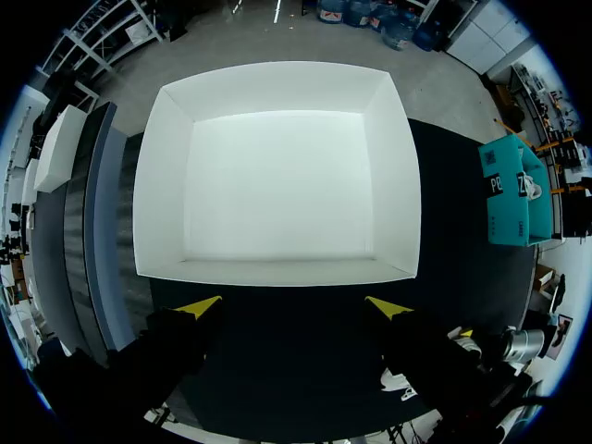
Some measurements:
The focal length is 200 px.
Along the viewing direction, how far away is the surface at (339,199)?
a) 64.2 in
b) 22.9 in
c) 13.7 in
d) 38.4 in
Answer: c
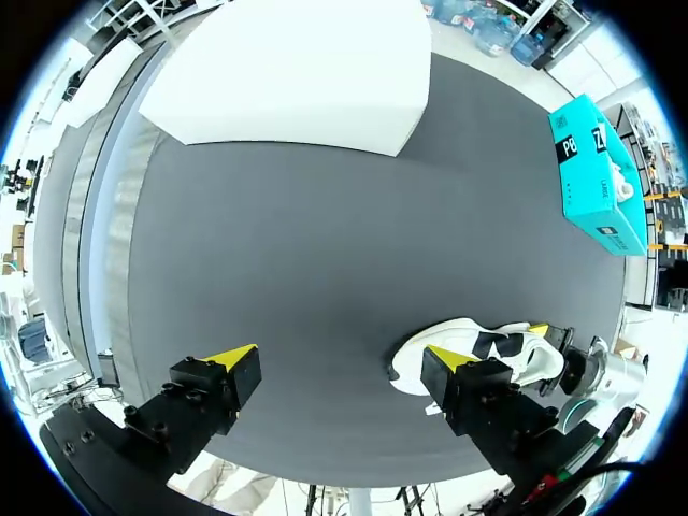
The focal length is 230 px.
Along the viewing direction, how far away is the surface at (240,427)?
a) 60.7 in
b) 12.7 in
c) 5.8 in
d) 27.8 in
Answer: b
